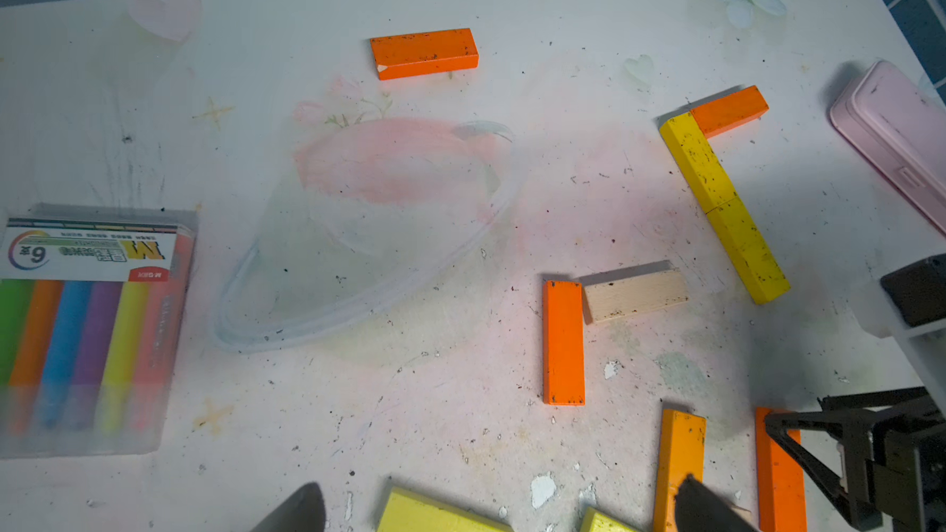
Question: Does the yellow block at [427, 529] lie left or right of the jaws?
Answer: left

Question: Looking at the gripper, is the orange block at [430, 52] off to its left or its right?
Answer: left

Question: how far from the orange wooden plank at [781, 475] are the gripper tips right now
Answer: 0.298 m

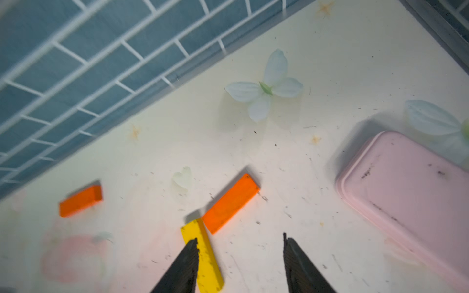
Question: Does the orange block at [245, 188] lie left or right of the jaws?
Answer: right

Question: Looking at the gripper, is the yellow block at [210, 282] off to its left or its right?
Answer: left

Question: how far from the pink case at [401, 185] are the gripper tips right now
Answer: 0.183 m

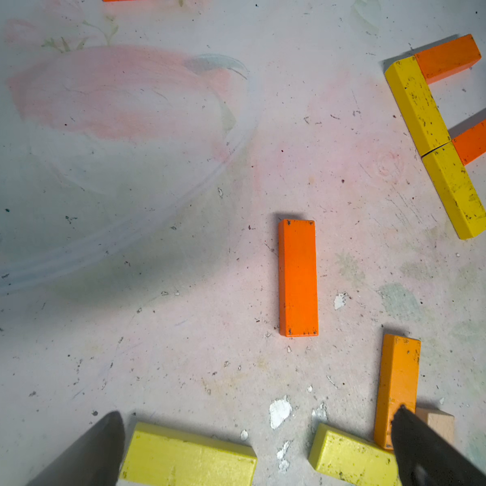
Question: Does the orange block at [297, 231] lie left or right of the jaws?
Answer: right

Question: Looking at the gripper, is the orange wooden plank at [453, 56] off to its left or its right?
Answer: right

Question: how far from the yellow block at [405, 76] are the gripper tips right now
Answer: 0.308 m

